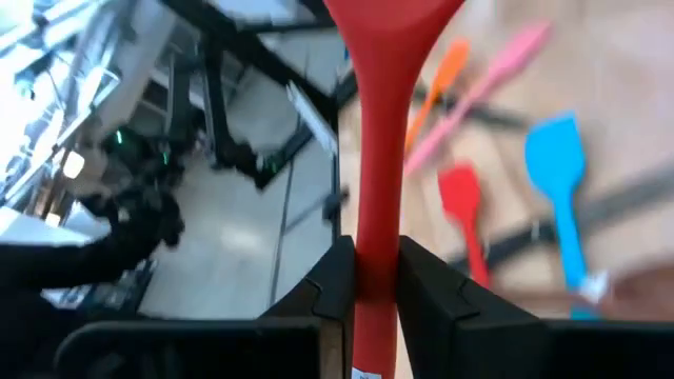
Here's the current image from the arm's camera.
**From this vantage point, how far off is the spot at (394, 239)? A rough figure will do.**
Depth: 3 in.

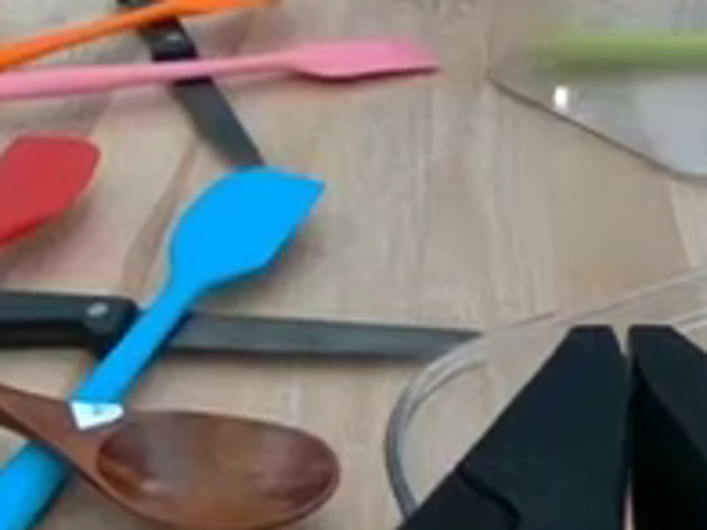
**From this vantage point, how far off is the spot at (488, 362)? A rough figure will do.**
Depth: 14 in.

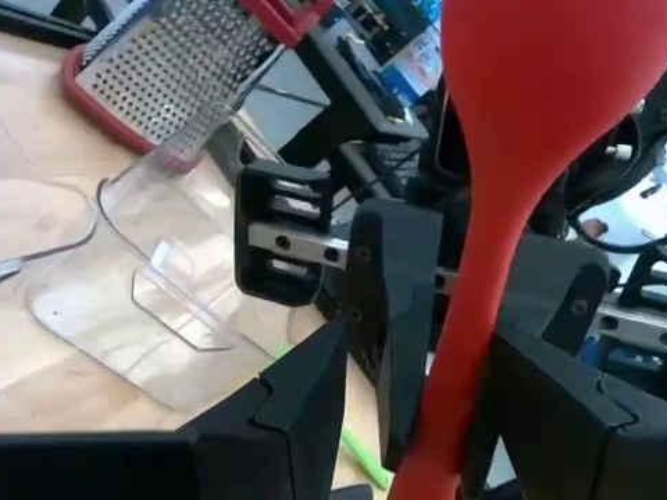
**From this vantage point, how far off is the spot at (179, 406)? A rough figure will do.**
Depth: 13 in.

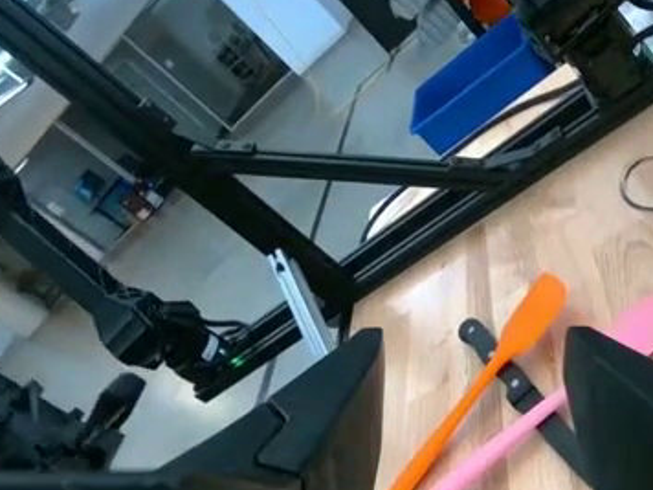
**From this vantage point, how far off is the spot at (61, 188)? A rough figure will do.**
Depth: 219 in.

